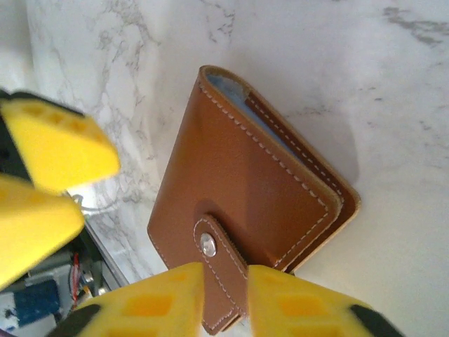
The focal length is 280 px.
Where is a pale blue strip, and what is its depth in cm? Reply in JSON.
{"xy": [226, 90], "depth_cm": 10.1}
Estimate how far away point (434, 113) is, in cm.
6.6
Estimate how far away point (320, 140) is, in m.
0.09
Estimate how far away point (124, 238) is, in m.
0.25
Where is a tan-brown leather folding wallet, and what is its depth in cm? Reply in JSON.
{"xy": [245, 196], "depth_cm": 9.4}
